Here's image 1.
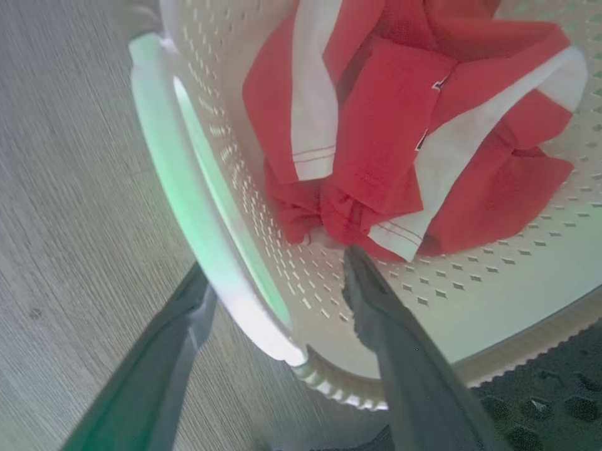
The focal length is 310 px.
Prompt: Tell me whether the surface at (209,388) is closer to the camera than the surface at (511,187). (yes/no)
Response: No.

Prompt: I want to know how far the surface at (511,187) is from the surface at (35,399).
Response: 41.6 cm.

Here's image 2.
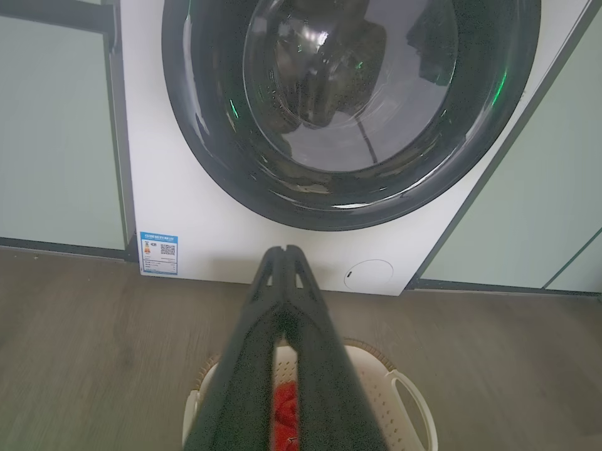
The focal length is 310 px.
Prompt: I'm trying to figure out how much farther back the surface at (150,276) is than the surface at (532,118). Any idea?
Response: 14.3 cm.

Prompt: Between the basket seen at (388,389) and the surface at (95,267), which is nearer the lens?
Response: The basket seen at (388,389).

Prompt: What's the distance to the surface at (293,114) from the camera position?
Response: 46.2 cm.

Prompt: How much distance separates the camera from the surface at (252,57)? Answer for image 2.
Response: 39.9 cm.

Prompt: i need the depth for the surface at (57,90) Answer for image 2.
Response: 39.7 cm.

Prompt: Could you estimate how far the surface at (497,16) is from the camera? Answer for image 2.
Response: 37.9 cm.

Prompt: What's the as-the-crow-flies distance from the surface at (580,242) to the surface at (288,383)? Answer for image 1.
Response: 27.3 cm.

